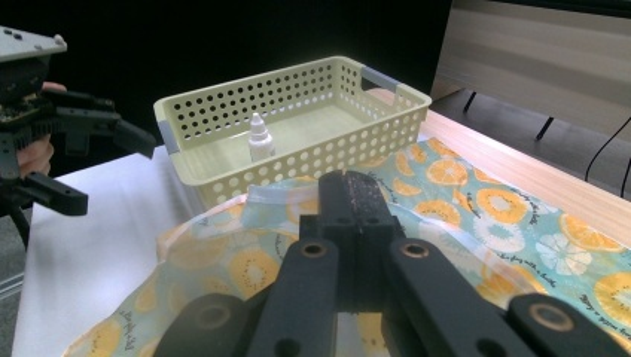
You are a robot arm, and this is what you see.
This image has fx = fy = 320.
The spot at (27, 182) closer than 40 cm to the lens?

Yes.

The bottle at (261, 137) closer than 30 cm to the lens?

No.

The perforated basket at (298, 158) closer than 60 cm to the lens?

Yes.

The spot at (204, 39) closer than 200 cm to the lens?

Yes.

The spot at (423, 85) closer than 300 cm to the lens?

Yes.

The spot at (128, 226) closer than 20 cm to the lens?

No.

